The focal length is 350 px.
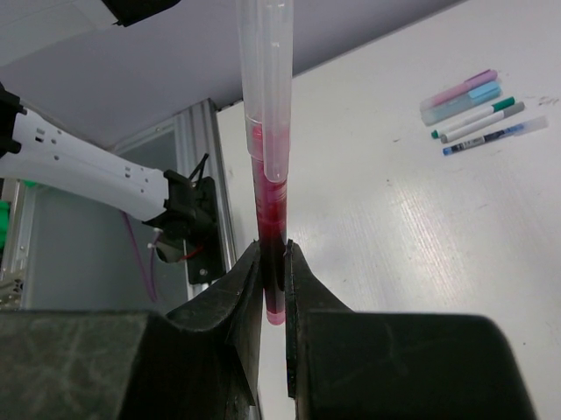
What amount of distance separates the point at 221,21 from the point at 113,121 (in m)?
0.331

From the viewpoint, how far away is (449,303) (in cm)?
45.3

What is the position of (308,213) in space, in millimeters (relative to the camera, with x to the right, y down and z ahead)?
(37, 8, 572)

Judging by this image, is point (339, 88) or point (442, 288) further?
point (339, 88)

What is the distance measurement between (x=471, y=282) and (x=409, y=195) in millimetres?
148

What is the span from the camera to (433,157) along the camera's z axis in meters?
0.530

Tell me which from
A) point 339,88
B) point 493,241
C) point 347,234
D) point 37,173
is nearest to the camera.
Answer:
point 37,173

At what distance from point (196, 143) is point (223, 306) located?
672 millimetres

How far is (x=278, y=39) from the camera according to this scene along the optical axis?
7.6cm

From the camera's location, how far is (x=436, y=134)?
53.7 cm

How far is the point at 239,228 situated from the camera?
2.001ft

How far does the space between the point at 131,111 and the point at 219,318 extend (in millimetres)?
769

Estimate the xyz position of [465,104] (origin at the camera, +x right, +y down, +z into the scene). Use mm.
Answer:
(280, -162, 535)

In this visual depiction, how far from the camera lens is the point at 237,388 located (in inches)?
2.63

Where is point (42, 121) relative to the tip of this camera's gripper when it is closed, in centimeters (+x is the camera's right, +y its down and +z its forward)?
(-25.8, -11.2, 21.7)

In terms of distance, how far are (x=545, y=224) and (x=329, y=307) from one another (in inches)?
19.37

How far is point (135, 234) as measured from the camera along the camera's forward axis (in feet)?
2.248

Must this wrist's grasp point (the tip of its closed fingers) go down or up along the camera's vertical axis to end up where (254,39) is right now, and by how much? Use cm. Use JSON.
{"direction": "up", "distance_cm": 5.6}

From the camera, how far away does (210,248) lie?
0.598 meters

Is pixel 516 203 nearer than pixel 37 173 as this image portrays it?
No

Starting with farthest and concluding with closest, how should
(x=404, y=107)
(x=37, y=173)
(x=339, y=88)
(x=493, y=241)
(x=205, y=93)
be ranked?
(x=205, y=93) > (x=339, y=88) > (x=404, y=107) > (x=493, y=241) > (x=37, y=173)

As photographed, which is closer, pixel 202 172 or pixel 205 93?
pixel 202 172

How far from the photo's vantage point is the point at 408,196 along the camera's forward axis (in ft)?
1.715

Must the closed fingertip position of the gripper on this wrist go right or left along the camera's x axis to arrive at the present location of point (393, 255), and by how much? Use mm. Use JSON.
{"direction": "right", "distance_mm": 160}

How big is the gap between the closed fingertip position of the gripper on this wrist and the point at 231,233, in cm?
47.2

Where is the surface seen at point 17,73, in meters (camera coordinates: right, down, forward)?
(-0.470, -0.235, 0.595)

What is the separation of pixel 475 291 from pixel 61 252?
2.606 ft
